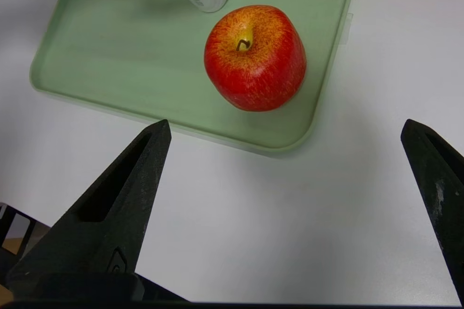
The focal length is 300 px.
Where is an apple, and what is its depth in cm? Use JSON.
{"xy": [255, 55], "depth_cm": 20.9}
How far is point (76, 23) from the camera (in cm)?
39.3
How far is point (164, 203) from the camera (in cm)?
29.2
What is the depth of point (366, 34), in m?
0.260
